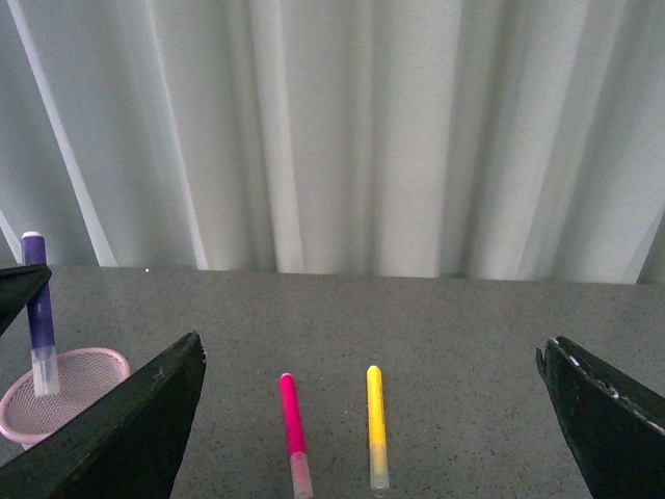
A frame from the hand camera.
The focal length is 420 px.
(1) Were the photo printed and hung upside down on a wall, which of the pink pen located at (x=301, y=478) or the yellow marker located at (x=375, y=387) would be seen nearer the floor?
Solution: The yellow marker
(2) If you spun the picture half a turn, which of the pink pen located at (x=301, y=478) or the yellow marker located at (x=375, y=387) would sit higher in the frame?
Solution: The pink pen
